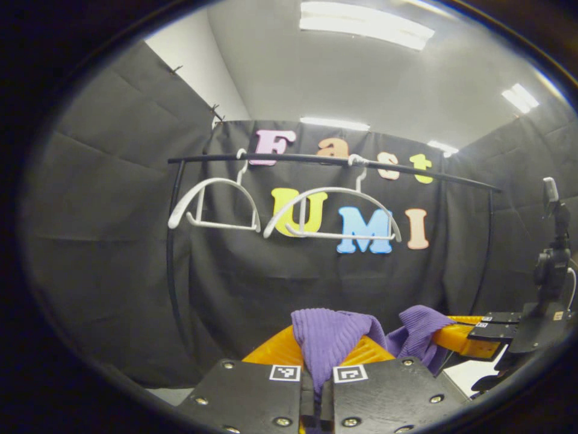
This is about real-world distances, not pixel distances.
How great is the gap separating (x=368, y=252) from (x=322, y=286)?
32.2cm

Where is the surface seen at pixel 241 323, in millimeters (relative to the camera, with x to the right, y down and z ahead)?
(-290, 682, 918)

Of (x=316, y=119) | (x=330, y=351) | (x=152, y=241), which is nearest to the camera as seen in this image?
(x=330, y=351)

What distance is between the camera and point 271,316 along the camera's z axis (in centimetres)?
91.8

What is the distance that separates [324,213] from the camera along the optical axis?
1.107 meters

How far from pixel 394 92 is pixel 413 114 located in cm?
53.0

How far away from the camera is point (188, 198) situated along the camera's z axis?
225mm

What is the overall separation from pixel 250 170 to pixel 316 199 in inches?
18.47

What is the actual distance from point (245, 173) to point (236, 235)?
1.451 feet

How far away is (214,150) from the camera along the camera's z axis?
120.9 centimetres

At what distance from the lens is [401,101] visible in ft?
6.048

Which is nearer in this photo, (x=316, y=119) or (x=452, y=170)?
(x=452, y=170)

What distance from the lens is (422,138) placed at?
2.346 meters

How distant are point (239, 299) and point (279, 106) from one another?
2.986m

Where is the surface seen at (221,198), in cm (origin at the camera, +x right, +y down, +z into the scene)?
(-41.2, -13.0, 111.3)

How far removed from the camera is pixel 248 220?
109.3 centimetres

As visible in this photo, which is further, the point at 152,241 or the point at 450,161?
the point at 450,161

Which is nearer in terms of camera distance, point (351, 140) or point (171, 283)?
point (171, 283)

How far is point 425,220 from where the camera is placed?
0.957 m

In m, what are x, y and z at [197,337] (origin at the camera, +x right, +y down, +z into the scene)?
(-0.610, 0.837, 0.880)

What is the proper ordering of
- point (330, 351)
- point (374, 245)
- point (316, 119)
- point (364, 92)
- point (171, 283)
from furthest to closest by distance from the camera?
point (316, 119) → point (364, 92) → point (374, 245) → point (171, 283) → point (330, 351)

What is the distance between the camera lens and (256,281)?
0.974 metres

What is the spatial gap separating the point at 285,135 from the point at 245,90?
1965mm
